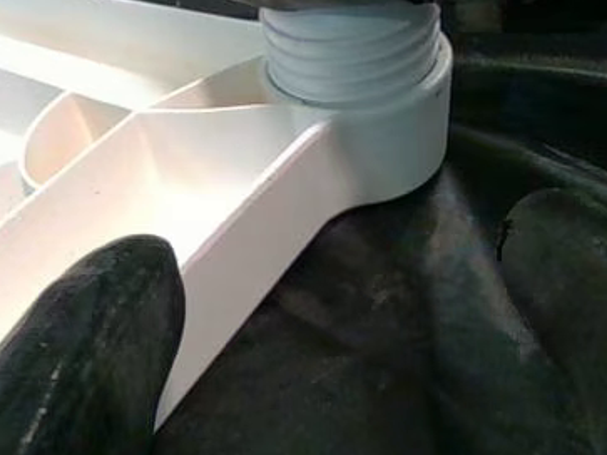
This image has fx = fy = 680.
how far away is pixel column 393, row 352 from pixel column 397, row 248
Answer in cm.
about 3.1 cm

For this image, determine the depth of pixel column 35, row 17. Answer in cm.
about 26.5 cm

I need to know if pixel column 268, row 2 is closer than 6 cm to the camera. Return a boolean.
false

